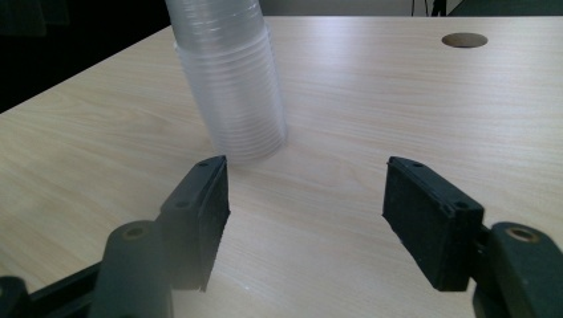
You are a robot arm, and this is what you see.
**Estimate the camera's range to the point at (43, 190). (in cm) Leave out the unit.**
26.3

**How far from the camera would you say the point at (385, 167) is? (in cm) Leave out the unit.**
22.0

**Guess how far the point at (231, 154) is from the lens. (in cm) Leave out the unit.**
24.8

**Could you figure out which of the point at (432, 115) and the point at (214, 297) is farther away?**
point at (432, 115)

**What's the depth of the point at (246, 265) in this frame? (in cm) Leave out the unit.**
17.8

**Depth estimate for the point at (457, 36), please. (in cm) Leave out the unit.**
36.6

